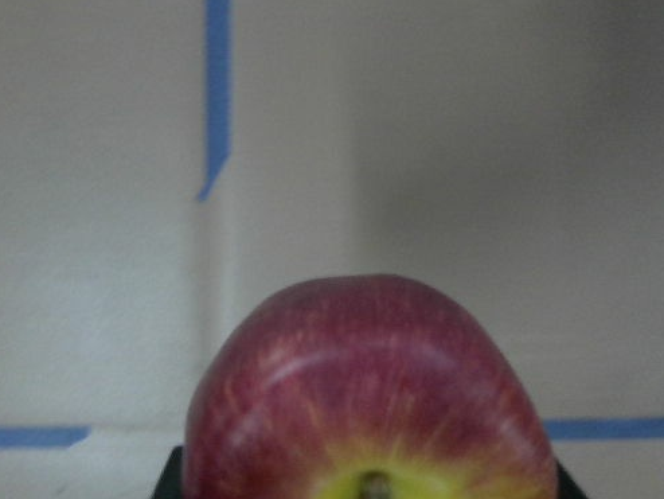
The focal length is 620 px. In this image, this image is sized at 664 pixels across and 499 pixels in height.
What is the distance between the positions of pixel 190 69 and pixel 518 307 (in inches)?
6.37

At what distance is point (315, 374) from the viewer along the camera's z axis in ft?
0.437

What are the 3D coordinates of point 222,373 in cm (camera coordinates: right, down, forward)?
(-2.5, 2.8, 14.1)

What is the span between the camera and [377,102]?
24.1cm

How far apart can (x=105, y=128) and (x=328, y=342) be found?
150mm

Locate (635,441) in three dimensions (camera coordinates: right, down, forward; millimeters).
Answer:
(130, 82, 270)

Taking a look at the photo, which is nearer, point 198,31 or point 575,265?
point 198,31

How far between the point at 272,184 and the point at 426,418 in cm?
13.6

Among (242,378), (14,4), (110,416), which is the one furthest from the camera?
(110,416)

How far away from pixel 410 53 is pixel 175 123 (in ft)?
0.310

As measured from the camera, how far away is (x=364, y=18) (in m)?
0.235

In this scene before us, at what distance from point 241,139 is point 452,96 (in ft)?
0.275

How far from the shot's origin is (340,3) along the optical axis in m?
0.234

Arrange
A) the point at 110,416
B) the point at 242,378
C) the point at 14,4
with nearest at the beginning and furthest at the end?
the point at 242,378
the point at 14,4
the point at 110,416

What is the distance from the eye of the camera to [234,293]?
25.2 cm

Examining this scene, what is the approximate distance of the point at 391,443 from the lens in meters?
0.132

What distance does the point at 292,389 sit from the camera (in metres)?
0.132

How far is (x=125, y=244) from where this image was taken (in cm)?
24.7

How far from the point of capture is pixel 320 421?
0.132 meters

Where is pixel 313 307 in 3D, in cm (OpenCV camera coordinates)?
(-0.4, 1.4, 14.6)

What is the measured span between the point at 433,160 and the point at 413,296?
0.108 metres

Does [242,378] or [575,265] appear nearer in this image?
[242,378]

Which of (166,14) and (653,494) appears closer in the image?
(166,14)
